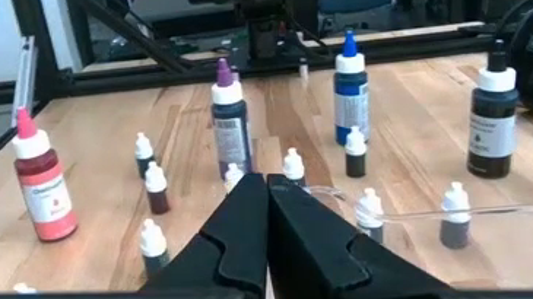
Measured along the approach axis, the fingertips are short of the small purple bottle at (231, 114) by 318 mm.
